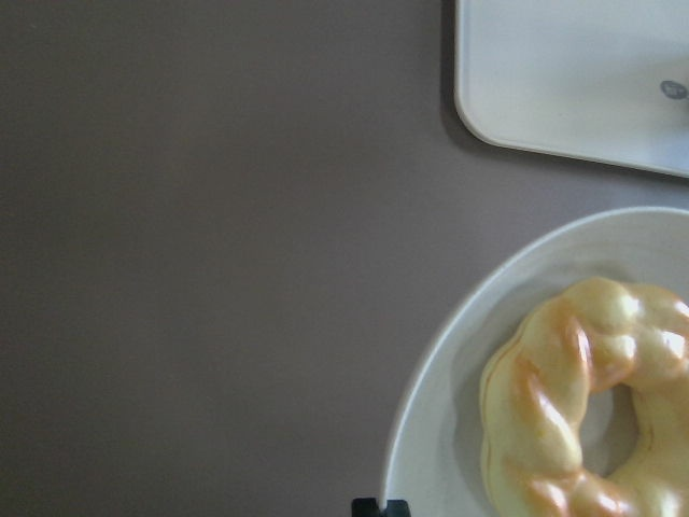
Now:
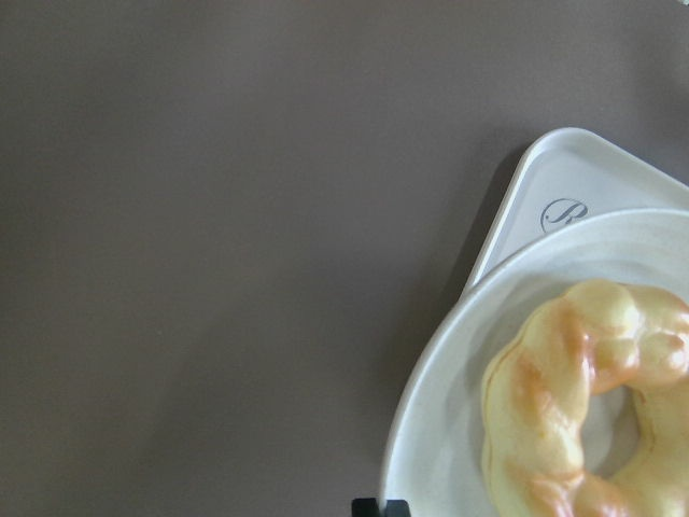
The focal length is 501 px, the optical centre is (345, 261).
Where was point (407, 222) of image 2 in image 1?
out of view
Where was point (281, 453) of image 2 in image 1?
[305, 161]
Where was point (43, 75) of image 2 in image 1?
out of view
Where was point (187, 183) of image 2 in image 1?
out of view
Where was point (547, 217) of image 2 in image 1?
out of view
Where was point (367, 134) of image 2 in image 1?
out of view
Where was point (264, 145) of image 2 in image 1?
out of view
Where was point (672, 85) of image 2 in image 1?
out of view
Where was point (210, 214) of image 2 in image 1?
out of view
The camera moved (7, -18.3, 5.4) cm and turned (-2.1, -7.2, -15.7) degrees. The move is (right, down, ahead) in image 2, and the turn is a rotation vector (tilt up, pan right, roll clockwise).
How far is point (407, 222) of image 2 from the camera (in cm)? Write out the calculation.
Match in image 1: out of view, so can't triangulate
Depth: about 29.3 cm
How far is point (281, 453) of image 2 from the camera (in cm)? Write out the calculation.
Match in image 1: (305, 161)
Lens distortion: small
Corrected for the turn = (305, 161) rotated by (2.1, 7.2, 15.7) degrees = (399, 143)
Parallax in y = 143 - 453 = -310 px
Pixels from centre = 143 - 261 = -118 px
Depth = (focal length * move down - pixels from centre * move ahead) / parallax = (501 * (-18.3) - (-118) * 5.4) / (-310) = (-9168.3 - (-637.2)) / (-310) = -8531.1 / (-310) = 27.5 cm
